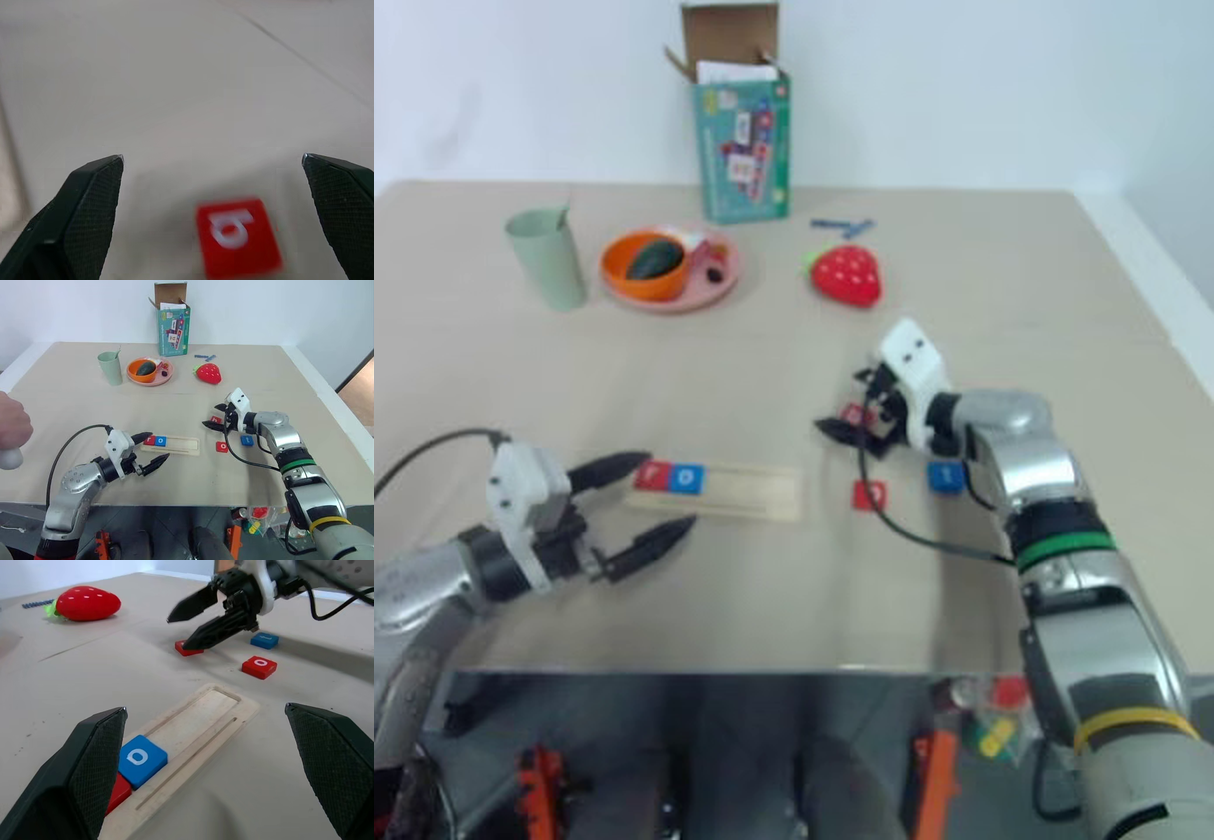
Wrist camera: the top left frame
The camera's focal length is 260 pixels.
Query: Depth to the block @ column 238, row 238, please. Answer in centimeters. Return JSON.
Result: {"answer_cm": 10.3}
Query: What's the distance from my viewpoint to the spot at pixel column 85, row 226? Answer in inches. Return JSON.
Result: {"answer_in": 2.6}
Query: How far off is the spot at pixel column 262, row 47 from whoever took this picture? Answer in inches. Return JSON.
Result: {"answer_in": 7.7}
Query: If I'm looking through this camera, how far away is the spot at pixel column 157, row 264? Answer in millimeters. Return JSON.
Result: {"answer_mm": 99}
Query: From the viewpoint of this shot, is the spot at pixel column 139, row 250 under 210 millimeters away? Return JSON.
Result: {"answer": true}
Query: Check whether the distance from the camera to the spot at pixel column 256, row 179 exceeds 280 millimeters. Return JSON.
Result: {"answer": false}
